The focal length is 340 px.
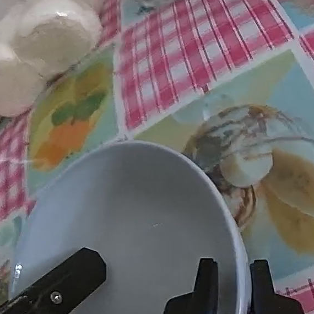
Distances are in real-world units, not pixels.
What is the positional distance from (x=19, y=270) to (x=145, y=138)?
11.2 cm

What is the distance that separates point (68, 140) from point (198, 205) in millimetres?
173

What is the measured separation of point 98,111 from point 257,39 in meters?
0.13

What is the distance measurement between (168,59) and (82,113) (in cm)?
8.6

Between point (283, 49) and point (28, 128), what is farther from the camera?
point (28, 128)

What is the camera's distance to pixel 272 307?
0.08 metres

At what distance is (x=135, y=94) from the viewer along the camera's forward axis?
0.24 metres

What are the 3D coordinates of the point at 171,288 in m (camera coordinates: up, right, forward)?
(-0.053, 0.004, 0.130)

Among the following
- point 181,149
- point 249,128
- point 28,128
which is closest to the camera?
point 249,128

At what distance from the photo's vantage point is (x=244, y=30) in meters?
0.20

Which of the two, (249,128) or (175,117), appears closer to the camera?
(249,128)

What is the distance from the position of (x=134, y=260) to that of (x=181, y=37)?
6.37 inches

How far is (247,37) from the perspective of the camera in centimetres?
19.7

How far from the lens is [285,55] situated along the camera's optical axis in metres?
0.17

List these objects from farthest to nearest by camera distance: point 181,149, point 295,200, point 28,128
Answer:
point 28,128, point 181,149, point 295,200

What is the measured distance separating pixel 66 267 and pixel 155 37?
187mm

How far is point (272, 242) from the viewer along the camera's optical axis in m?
0.14

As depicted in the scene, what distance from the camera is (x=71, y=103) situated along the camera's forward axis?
0.29 metres

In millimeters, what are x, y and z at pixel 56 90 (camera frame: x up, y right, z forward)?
(66, -101, 321)

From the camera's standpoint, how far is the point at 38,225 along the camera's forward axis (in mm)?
154

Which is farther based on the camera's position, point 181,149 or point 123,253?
point 181,149

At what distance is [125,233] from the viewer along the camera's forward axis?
0.484 ft

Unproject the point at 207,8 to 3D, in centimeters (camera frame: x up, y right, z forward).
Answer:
(11.2, 3.4, 23.6)
